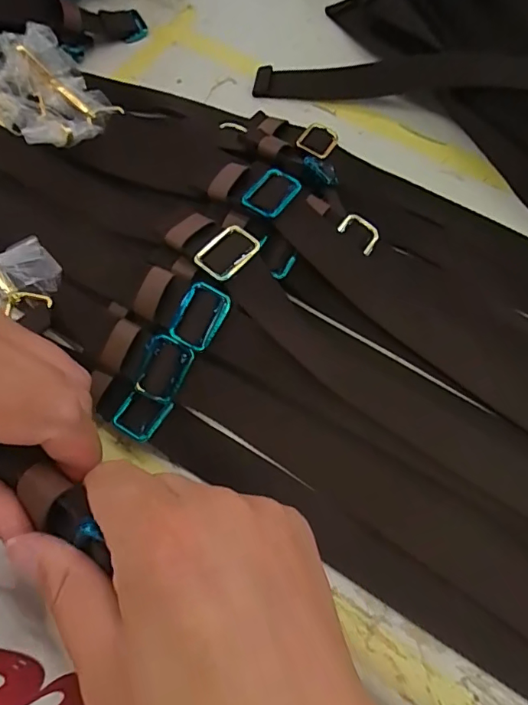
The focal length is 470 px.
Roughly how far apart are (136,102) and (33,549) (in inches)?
17.93

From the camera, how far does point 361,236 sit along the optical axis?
1.199 ft

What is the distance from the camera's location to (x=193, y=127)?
44.3 centimetres

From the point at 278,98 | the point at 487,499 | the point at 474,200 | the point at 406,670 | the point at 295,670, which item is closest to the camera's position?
the point at 295,670

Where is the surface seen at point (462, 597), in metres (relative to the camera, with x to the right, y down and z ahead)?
(0.124, 0.153, 0.297)

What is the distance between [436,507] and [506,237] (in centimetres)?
23.2

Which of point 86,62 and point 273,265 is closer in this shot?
point 273,265

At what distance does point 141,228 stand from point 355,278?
0.180m

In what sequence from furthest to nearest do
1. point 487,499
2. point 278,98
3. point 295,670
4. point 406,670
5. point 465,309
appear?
point 278,98
point 465,309
point 487,499
point 406,670
point 295,670

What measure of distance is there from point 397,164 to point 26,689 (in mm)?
452

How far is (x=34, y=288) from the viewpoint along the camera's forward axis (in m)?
0.383

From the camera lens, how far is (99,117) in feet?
1.490

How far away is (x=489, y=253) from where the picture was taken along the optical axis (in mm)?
378

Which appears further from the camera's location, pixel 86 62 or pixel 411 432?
pixel 86 62

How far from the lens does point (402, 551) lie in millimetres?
312

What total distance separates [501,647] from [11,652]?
267 millimetres

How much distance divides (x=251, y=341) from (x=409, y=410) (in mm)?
123

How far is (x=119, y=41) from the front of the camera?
0.528 m

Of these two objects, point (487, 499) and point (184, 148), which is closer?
point (487, 499)

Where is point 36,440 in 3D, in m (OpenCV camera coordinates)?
(-0.086, 0.033, 0.180)

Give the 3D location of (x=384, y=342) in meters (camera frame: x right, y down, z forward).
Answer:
(0.090, -0.008, 0.354)

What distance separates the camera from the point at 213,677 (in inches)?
5.06

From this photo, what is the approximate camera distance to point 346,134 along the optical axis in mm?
456
